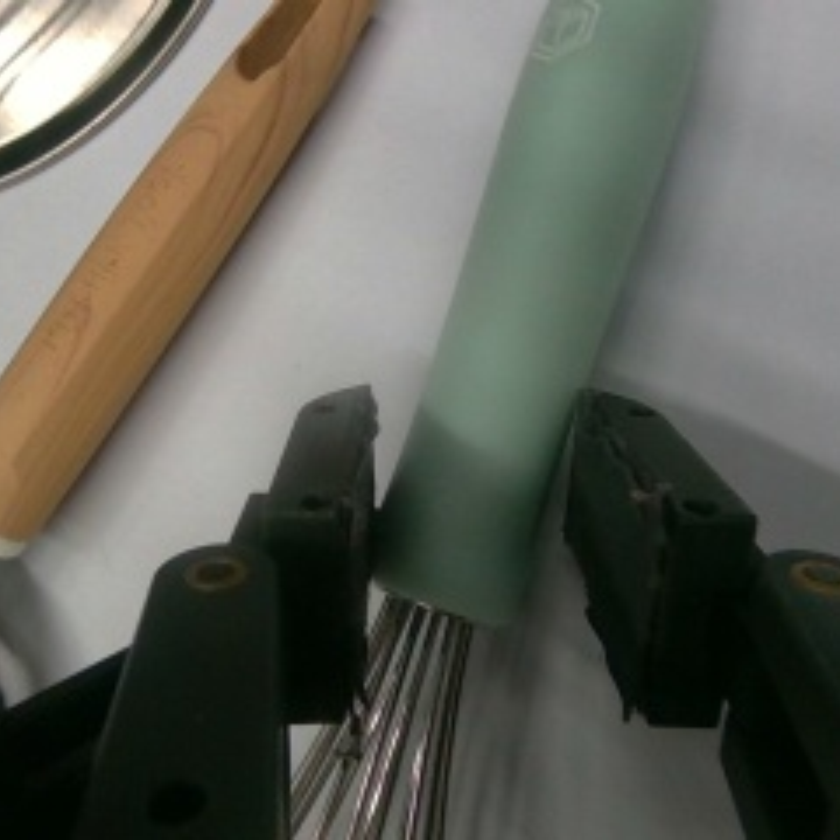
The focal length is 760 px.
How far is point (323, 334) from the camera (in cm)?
13.6
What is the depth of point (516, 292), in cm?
9.5
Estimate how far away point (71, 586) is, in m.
0.141
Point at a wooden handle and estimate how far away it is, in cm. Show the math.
Pixel: (134, 288)
Endpoints: (105, 229), (201, 293)
Size in pixels = √((201 − 105)² + (293 − 229)²) = 115 px
True size ≈ 2.0 cm
Distance = focal length × true size / size in pixels = 760 × 2.0 / 115 = 13.2 cm
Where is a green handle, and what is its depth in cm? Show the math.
Pixel: (603, 85)
Endpoints: (464, 271), (607, 317)
Size in pixels = √((607 − 464)² + (317 − 271)²) = 150 px
True size ≈ 2.0 cm
Distance = focal length × true size / size in pixels = 760 × 2.0 / 150 = 10.1 cm
